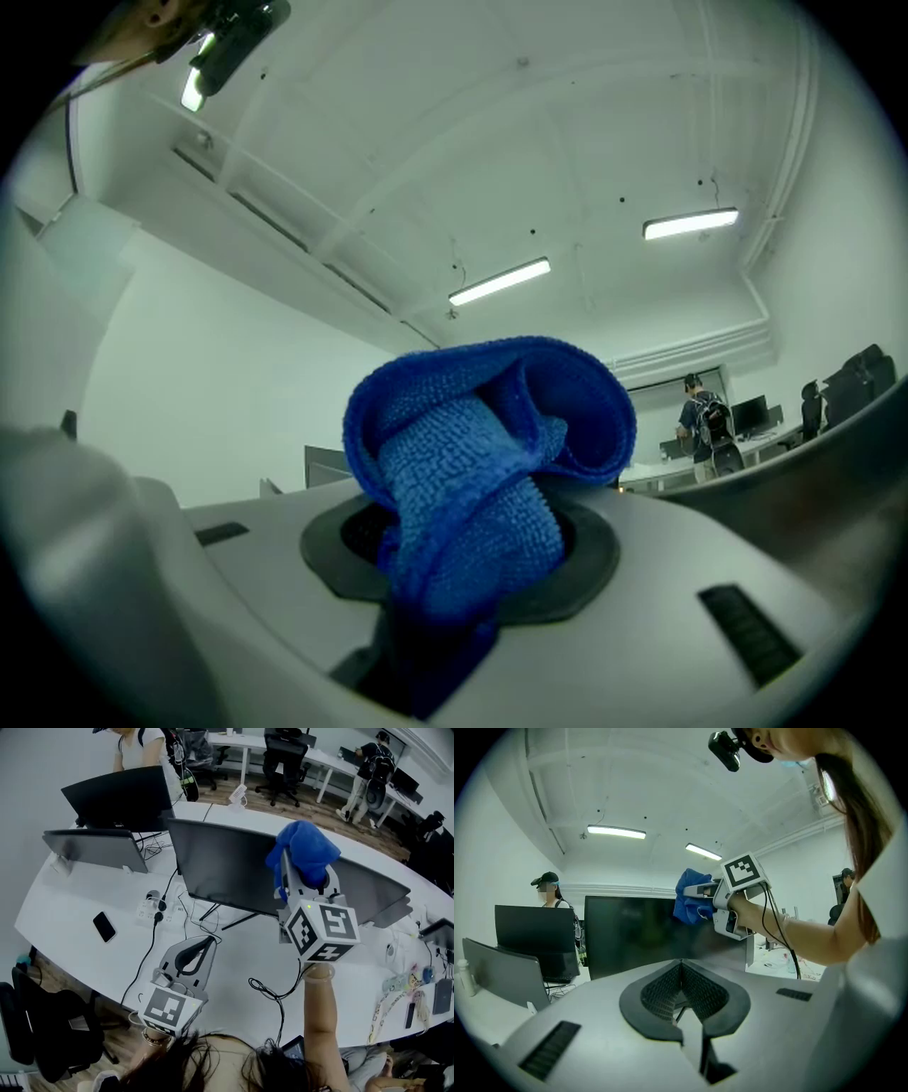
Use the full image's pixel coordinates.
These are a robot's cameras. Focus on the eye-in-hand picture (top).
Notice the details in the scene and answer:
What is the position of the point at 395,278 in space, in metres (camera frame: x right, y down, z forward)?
(-0.933, -1.191, 2.967)

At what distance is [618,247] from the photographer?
85.21 inches

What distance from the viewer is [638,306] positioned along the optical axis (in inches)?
96.92

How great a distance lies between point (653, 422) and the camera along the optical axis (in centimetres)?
225.1

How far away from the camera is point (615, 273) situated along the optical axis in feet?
8.142

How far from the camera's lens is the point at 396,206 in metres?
1.973

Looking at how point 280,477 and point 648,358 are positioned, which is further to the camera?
point 648,358

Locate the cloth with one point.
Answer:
(482, 457)

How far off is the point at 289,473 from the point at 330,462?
1.459 meters

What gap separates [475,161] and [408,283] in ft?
6.128

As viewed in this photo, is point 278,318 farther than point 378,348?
No

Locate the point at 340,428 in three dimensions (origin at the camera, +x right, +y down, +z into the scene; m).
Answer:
(-1.291, 0.737, 2.099)

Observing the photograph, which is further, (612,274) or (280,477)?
(612,274)

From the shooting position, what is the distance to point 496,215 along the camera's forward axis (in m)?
2.071

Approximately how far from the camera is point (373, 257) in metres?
2.591

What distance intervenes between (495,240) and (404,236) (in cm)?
107.3

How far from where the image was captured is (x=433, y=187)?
5.880 ft

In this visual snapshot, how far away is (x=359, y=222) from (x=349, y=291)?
3.207 ft
